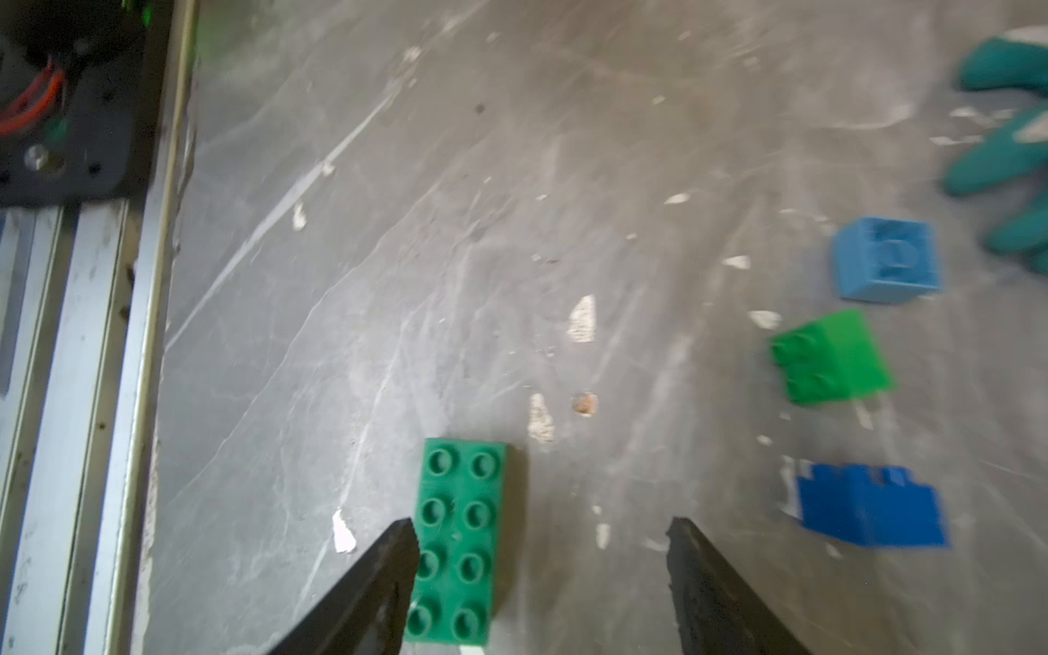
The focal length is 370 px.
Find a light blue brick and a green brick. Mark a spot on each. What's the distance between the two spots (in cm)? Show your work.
Light blue brick: pixel (886, 260), depth ≈ 16.7 cm
Green brick: pixel (827, 356), depth ≈ 14.7 cm
Offset across the image ≈ 5.7 cm
Depth offset = 16.7 - 14.7 = 2.0 cm
Total distance = √(offset across the image² + depth offset²) = √(5.7² + 2.0²) = 6.0 cm
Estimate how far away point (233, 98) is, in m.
0.197
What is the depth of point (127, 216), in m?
0.178
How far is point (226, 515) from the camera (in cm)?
14.9
